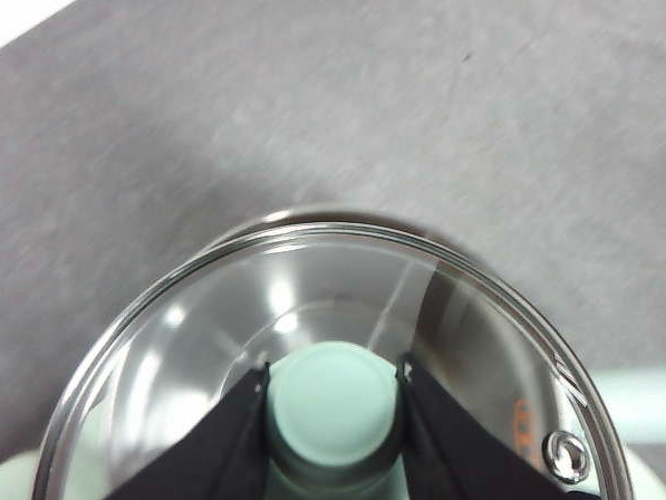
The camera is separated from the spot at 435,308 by 18.4cm.
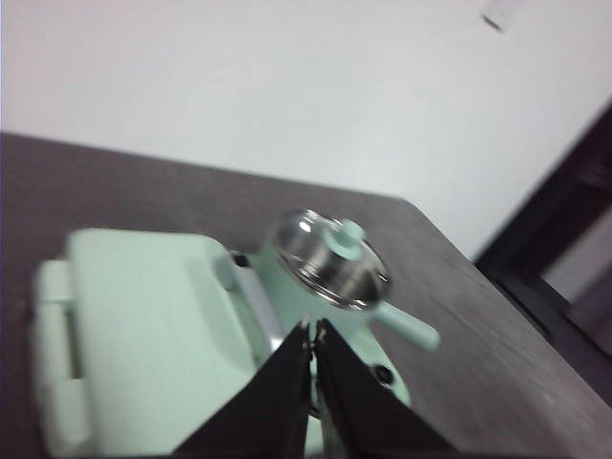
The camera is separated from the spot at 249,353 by 40.1cm.
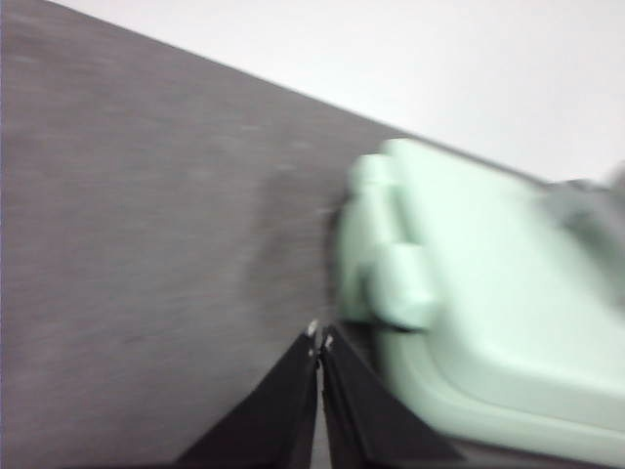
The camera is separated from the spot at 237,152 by 45.5cm.
